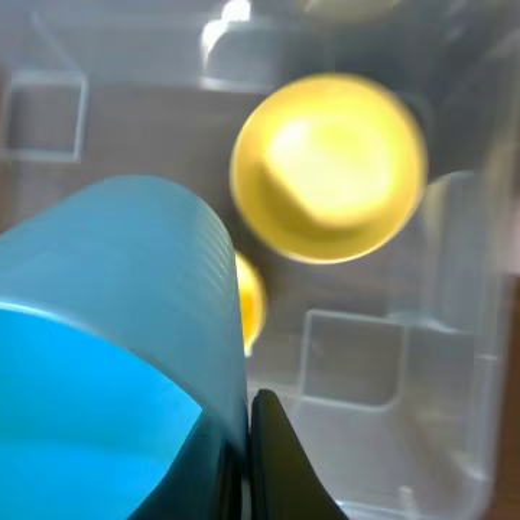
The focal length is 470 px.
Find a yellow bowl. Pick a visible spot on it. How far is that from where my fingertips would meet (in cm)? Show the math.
Where the fingertips would meet: at (237, 430), depth ≈ 9.5 cm
Yellow bowl: at (327, 163), depth ≈ 33.1 cm
Ahead = object depth − fingertip depth = 33.1 − 9.5 = 23.6 cm
Right of the fingertips ≈ 6.3 cm
Down from the fingertips ≈ -10.1 cm
Total distance = √(ahead² + right² + down²) = √(23.6² + 6.3² + (-10.1)²) = 26.4 cm
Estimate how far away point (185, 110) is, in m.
0.378
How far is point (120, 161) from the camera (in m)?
0.387
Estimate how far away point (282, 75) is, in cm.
34.5
